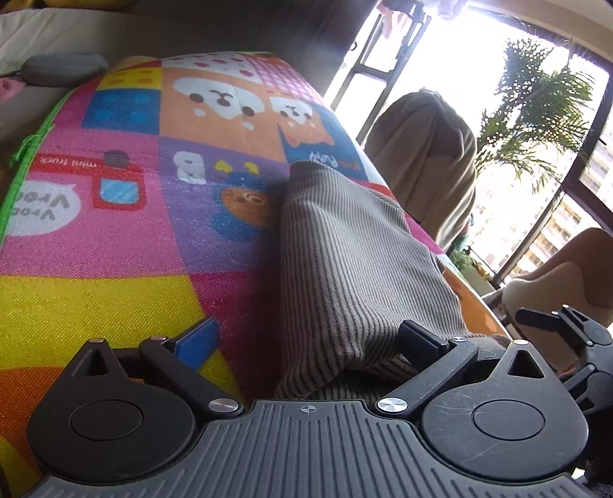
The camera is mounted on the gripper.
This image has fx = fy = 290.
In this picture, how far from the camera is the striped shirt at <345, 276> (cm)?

about 18.4 centimeters

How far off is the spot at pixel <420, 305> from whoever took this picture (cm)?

about 22.9 centimeters

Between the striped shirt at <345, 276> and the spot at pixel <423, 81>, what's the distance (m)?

about 2.866 meters

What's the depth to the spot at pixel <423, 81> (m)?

about 2.238 meters

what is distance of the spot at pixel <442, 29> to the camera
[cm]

about 193.4 centimeters

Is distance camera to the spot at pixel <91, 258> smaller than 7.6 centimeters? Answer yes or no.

no

